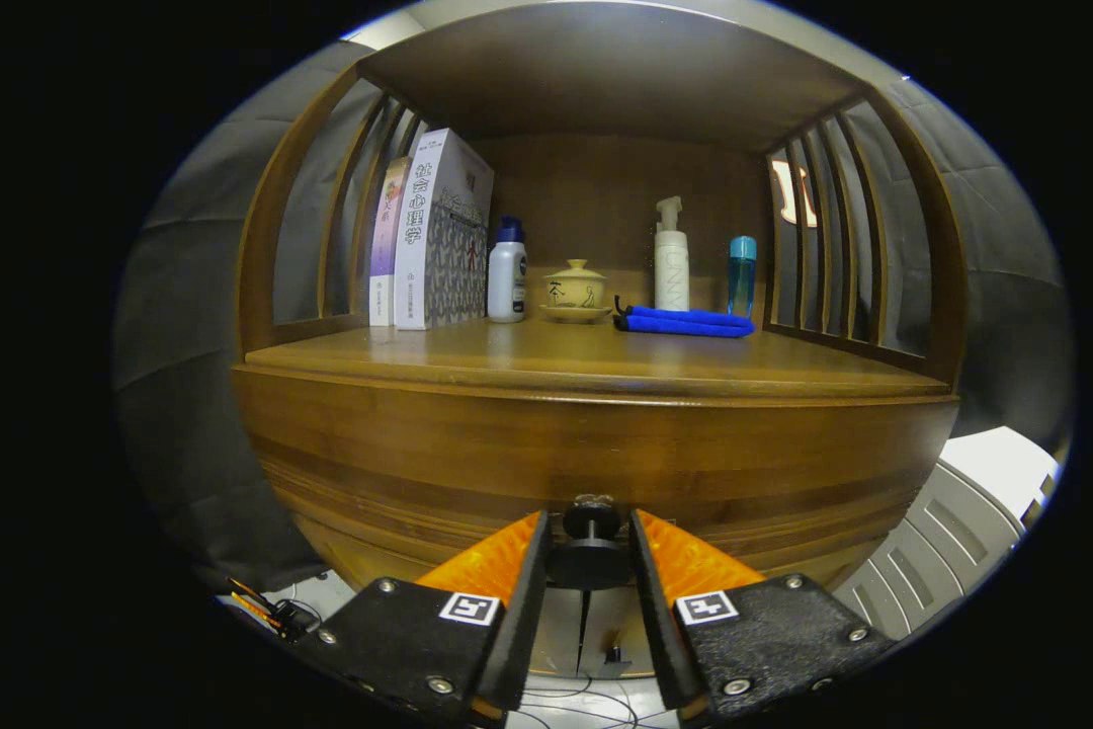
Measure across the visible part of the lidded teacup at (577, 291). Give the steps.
Actual span ≈ 6.6 cm
Opposite edges: (547, 291), (604, 291)
Span in pixels = 604 - 547 = 57 px
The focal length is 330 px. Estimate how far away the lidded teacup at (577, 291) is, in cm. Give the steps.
Distance = focal length * actual span / span in pixels = 330 * 6.6 / 57 = 38.2 cm
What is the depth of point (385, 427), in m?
0.149
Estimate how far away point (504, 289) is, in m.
0.343
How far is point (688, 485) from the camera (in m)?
0.155
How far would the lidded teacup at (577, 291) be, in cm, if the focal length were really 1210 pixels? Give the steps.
Distance = focal length * actual span / span in pixels = 1210 * 6.6 / 57 = 140.1 cm
